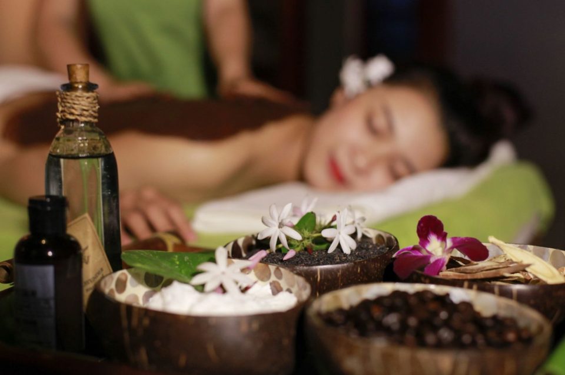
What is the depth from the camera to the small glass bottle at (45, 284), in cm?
54.5
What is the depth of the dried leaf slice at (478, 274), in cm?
62.4
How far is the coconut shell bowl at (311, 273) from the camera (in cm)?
62.9
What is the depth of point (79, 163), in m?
0.646
